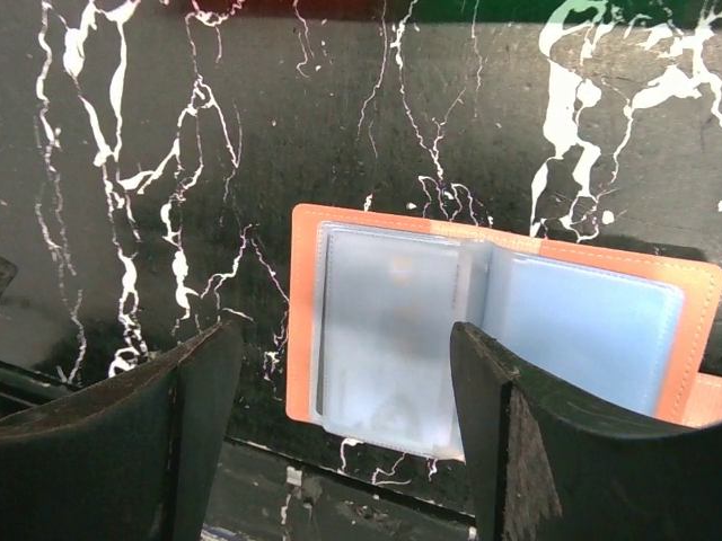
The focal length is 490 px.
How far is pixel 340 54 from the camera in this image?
190mm

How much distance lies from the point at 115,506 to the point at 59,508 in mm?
15

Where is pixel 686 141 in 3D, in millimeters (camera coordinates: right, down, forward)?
(108, -43, 159)

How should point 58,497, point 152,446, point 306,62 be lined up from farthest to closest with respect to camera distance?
point 306,62 → point 152,446 → point 58,497

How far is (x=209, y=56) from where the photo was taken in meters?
0.209

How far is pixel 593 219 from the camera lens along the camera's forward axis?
0.573ft

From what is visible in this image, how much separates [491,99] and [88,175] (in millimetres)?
197

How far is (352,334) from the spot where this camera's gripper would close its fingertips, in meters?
0.060

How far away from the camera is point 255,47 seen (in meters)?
0.201

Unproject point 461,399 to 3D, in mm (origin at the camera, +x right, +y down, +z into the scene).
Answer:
(27, 35, 132)

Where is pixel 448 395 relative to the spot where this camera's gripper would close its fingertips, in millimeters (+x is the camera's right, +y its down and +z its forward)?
(42, 32, 50)

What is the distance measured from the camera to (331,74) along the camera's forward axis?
0.634 ft

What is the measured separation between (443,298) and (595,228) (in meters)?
0.060

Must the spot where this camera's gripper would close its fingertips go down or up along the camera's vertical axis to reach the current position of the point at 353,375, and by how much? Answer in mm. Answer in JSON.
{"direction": "down", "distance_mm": 27}

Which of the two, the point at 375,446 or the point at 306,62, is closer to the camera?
the point at 306,62

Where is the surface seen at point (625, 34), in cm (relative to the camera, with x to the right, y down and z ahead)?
(8.6, -7.7, 15.8)

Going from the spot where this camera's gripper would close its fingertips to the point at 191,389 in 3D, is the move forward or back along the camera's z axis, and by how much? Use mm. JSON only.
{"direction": "back", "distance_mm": 40}

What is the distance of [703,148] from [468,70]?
3.24 inches

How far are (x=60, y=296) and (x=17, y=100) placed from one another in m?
0.105

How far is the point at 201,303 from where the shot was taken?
24.4 cm

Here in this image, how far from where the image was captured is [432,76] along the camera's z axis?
0.181 metres

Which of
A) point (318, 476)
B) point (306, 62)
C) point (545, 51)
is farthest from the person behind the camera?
point (318, 476)

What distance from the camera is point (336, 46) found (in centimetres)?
19.0

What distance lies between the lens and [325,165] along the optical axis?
20.4 cm

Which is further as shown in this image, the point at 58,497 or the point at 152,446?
the point at 152,446

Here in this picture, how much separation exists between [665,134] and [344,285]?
0.128 metres

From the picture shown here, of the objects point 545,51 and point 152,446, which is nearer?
point 152,446
